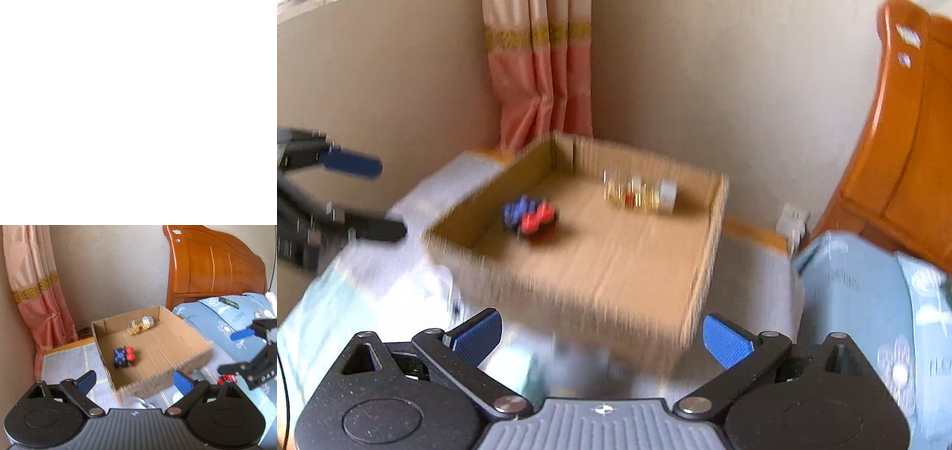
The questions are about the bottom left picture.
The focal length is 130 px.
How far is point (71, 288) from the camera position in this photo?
759 millimetres

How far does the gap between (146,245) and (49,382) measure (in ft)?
3.012

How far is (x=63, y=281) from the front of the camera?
2.323 ft

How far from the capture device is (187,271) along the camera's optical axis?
29.74 inches

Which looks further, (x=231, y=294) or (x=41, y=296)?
(x=231, y=294)

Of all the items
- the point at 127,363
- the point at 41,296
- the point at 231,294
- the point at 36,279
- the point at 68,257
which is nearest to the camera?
the point at 127,363

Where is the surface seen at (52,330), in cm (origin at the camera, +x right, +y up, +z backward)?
(-41.7, 3.5, -55.2)

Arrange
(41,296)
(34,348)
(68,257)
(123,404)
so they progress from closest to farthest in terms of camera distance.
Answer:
1. (123,404)
2. (41,296)
3. (34,348)
4. (68,257)

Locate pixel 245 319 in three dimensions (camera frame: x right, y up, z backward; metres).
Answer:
(0.669, 0.118, -0.638)

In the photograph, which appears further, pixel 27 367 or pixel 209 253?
pixel 209 253

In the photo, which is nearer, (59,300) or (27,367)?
(27,367)

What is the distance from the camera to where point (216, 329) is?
0.663 m

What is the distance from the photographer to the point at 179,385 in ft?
0.396

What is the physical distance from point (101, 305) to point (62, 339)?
15.84 inches

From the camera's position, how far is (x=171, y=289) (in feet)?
2.772

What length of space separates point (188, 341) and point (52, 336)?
595 millimetres

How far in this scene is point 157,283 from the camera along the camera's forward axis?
3.100ft

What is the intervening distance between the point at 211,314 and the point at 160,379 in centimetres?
72.6

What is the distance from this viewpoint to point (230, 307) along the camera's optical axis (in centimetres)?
71.3

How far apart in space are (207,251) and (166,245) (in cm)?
30.7

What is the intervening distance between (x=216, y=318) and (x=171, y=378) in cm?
66.5

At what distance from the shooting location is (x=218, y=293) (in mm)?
919

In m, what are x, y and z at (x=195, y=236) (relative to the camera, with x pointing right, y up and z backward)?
(0.404, 0.707, -0.677)
